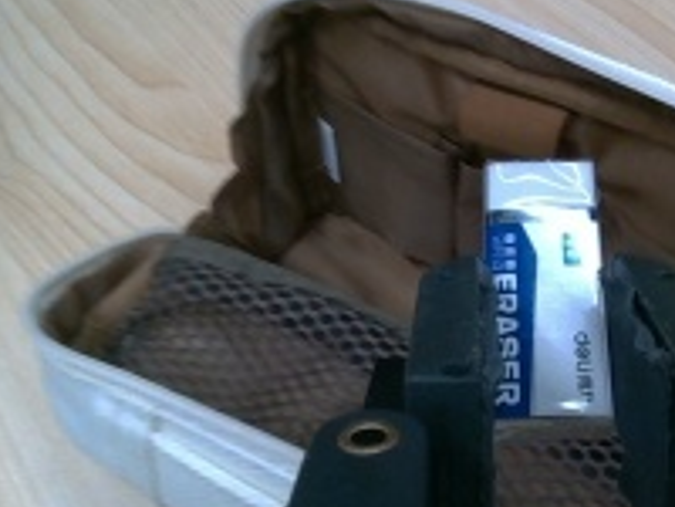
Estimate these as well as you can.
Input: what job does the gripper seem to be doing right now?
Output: putting an eraser into or taking it out of a case
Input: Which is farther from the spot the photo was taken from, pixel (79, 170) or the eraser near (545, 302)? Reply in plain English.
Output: Of pixel (79, 170) and the eraser near (545, 302), the one with the larger depth is pixel (79, 170).
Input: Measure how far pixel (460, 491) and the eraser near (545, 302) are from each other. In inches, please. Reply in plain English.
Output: Straight-line distance, pixel (460, 491) to the eraser near (545, 302): 1.5 inches.
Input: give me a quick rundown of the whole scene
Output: An open white zip-up case with a brown lining and mesh pocket sits on a light wood-grain surface. Dark gripper jaws are in the foreground, with a blue and white boxed eraser between them over the case.
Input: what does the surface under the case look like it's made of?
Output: light-coloured wood
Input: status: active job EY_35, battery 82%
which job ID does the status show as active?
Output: EY_35
